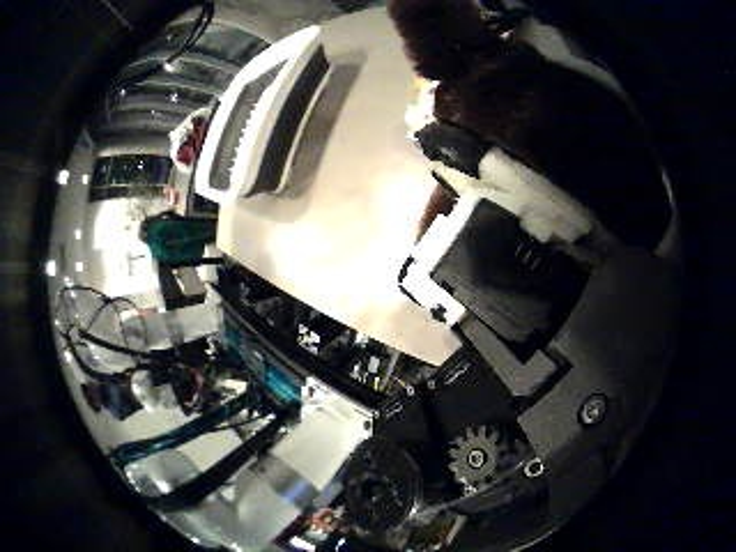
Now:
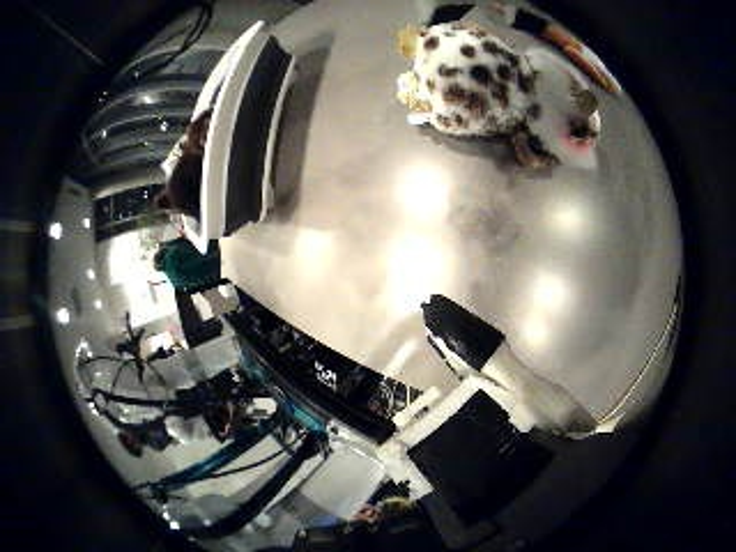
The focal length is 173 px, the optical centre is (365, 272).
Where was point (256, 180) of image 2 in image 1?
[281, 159]
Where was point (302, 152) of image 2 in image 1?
[323, 145]
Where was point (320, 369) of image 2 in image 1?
[303, 332]
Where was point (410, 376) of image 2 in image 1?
[386, 331]
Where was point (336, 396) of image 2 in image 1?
[318, 360]
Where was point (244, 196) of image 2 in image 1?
[271, 168]
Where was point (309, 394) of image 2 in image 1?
[290, 355]
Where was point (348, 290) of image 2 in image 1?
[343, 255]
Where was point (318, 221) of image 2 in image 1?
[328, 199]
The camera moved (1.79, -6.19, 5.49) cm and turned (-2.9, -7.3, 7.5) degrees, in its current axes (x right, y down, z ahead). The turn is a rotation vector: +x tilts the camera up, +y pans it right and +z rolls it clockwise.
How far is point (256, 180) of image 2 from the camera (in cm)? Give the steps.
Same point in image 1: (281, 159)
Lens distortion: too large to triangulate
Depth ≈ 20.6 cm
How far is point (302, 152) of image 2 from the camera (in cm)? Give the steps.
Same point in image 1: (323, 145)
Lens distortion: too large to triangulate
Depth ≈ 20.7 cm
